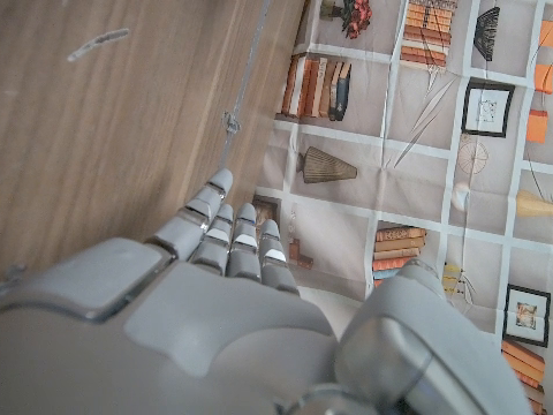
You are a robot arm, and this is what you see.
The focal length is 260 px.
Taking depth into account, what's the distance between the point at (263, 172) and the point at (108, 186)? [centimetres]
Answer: 45.5cm
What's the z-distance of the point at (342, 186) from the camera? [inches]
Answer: 22.8in
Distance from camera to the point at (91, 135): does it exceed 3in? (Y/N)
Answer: Y
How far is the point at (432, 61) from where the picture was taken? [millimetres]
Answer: 578mm
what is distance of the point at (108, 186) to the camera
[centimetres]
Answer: 14.6cm
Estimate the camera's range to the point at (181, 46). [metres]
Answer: 0.181m
